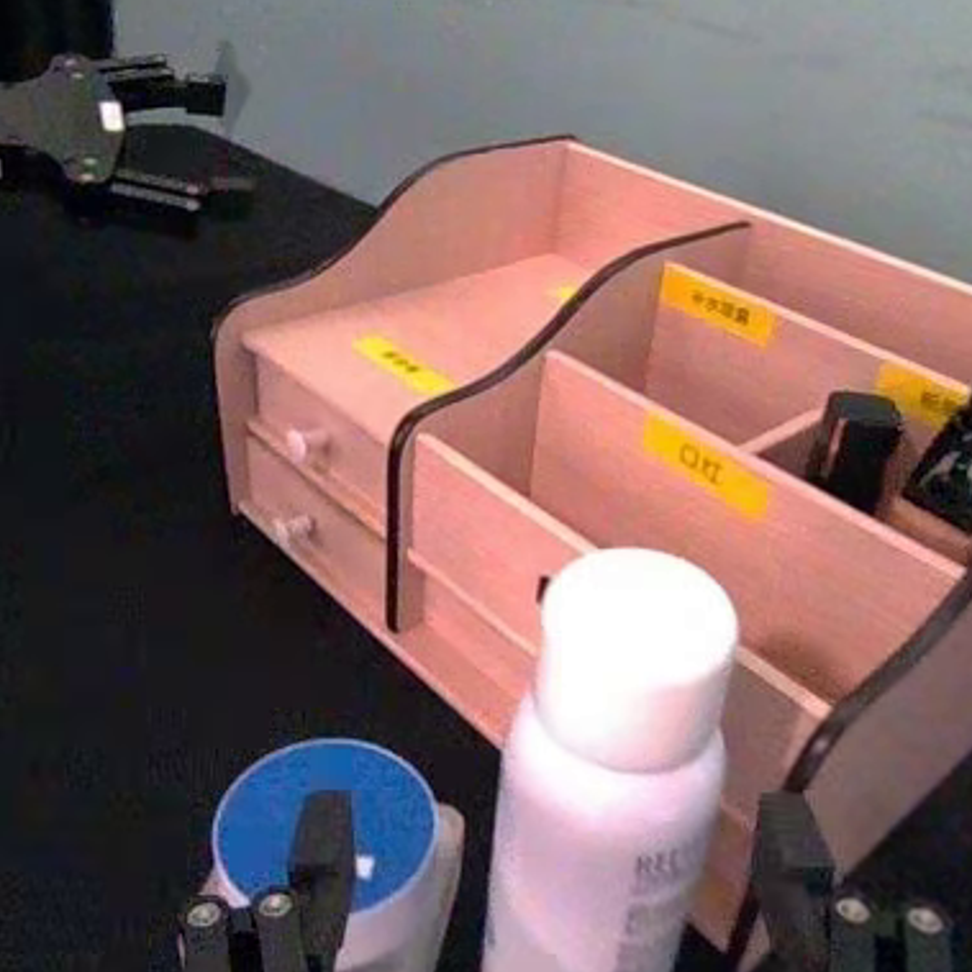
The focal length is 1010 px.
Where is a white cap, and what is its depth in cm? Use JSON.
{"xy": [637, 657], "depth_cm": 17.3}
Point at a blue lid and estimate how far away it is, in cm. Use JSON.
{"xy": [275, 814], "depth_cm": 24.6}
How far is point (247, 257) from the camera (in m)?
0.675
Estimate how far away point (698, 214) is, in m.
0.420
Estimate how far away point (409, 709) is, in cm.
35.3
